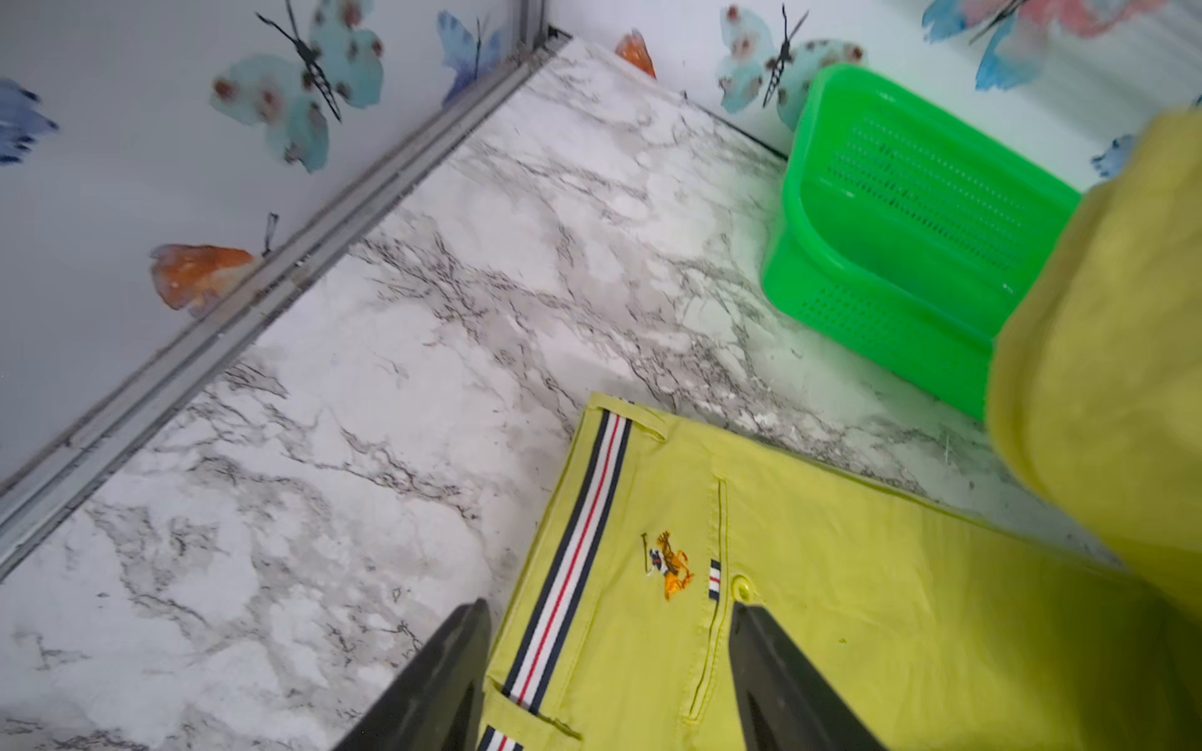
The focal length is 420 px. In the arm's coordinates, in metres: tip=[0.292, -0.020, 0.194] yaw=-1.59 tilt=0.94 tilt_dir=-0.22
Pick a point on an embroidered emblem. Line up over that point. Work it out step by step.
Embroidered emblem: pixel (670, 561)
Where the gripper would land: (540, 608)
Gap right in the picture ≈ 0.070 m
Gap up in the picture ≈ 0.021 m
Picture right, in the arm's axes = (cos(yaw), sin(yaw)) = (cos(-1.59), sin(-1.59)) = (-0.019, -1.000)
Picture up, in the arm's axes = (-sin(yaw), cos(yaw)) = (1.000, -0.019)
Move = gap right × picture right + gap up × picture up = 0.070 × (-0.019, -1.000) + 0.021 × (1.000, -0.019) = (0.020, -0.070) m
Goal = tip + move = (0.292, -0.020) + (0.020, -0.070) = (0.312, -0.090) m
Distance to move = √(0.020² + (-0.070)²) = 0.073 m
Lined up before moving (within 0.02 m)? 0.073 ≥ 0.02, so no
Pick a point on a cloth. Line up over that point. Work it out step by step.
Cloth: pixel (978, 643)
Where the gripper would land: (540, 608)
Gap right in the picture ≈ 0.319 m
Gap up in the picture ≈ -0.024 m
Picture right, in the arm's axes = (cos(yaw), sin(yaw)) = (cos(-1.59), sin(-1.59)) = (-0.019, -1.000)
Picture up, in the arm's axes = (-sin(yaw), cos(yaw)) = (1.000, -0.019)
Move = gap right × picture right + gap up × picture up = 0.319 × (-0.019, -1.000) + (-0.024) × (1.000, -0.019) = (-0.030, -0.319) m
Goal = tip + move = (0.292, -0.020) + (-0.030, -0.319) = (0.262, -0.339) m
Distance to move = √((-0.030)² + (-0.319)²) = 0.320 m
Lined up before moving (within 0.02 m)? 0.320 ≥ 0.02, so no
